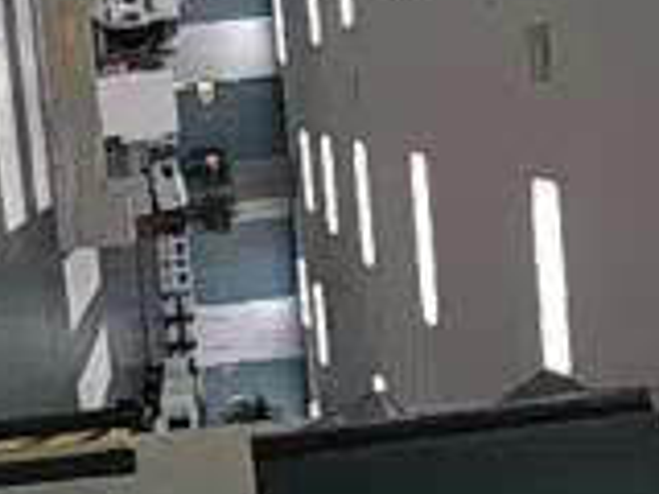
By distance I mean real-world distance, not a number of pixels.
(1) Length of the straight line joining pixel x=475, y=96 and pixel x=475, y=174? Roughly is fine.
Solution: 47 cm
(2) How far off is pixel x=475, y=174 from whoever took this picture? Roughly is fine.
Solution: 532 cm
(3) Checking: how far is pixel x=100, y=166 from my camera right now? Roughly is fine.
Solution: 752 cm
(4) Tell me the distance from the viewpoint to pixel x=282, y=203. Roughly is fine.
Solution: 1417 cm
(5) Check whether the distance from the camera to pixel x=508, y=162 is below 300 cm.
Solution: No
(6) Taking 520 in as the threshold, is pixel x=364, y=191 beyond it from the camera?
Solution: No
